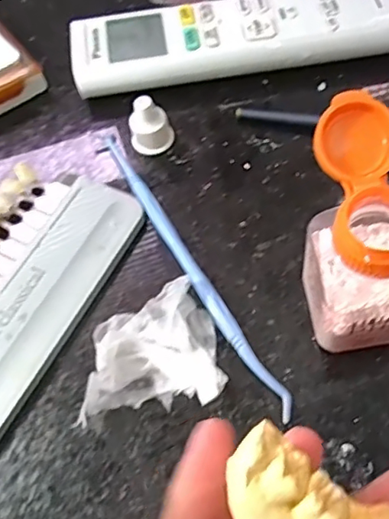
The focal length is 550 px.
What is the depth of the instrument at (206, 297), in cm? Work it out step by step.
Edge pixels: (103, 141), (290, 414)
Real span ~ 14.4 cm
Span in pixels = sqrt((290 - 103)**2 + (414 - 141)**2) = 331 px
Depth = focal length * real span / span in pixels = 550 * 14.4 / 331 = 23.9 cm
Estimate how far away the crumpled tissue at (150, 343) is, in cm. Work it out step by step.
Edge pixels: (81, 406), (228, 378)
Real span ~ 5.9 cm
Span in pixels = sqrt((228 - 81)**2 + (406 - 378)**2) = 150 px
Depth = focal length * real span / span in pixels = 550 * 5.9 / 150 = 21.6 cm
